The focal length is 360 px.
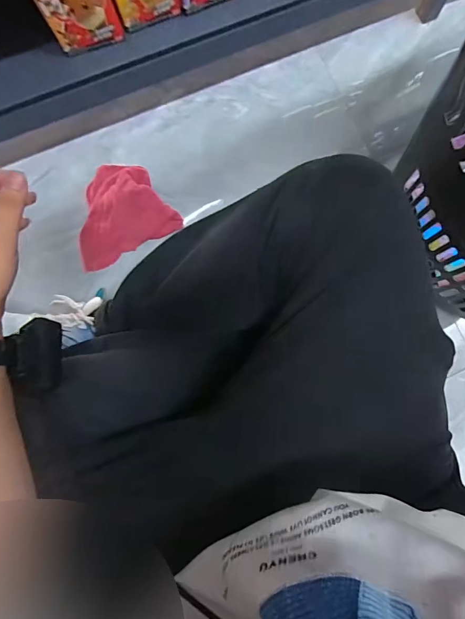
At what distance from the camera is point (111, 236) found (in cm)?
57.8

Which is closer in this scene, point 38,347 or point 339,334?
point 38,347

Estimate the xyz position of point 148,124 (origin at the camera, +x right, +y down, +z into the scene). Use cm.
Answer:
(-13.9, -31.3, 62.6)

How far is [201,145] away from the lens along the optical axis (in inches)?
23.88

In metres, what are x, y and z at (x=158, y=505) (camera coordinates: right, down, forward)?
(-0.073, 0.201, 0.380)

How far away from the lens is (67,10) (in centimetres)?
45.1

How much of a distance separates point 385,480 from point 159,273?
1.161 ft

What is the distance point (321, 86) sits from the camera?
61.5 cm

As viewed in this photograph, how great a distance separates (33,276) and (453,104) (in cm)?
58.9

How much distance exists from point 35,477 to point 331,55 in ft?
2.455

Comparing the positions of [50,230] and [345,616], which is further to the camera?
[50,230]

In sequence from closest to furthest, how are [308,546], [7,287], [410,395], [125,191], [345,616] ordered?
[345,616], [308,546], [7,287], [410,395], [125,191]

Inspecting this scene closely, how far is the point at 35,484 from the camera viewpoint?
13.38 inches

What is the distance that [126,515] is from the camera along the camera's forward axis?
37.1 cm

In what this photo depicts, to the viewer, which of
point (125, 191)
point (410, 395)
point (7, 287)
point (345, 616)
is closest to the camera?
point (345, 616)

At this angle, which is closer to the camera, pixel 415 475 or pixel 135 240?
pixel 415 475

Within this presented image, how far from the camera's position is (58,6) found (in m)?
0.445

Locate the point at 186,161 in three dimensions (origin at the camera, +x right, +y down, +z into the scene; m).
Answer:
(-0.071, -0.242, 0.601)

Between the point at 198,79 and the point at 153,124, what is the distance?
0.134 meters

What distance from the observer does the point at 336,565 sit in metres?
0.223

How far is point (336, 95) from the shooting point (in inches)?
24.08

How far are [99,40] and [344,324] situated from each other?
1.605ft

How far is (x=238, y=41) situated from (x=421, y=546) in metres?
0.718
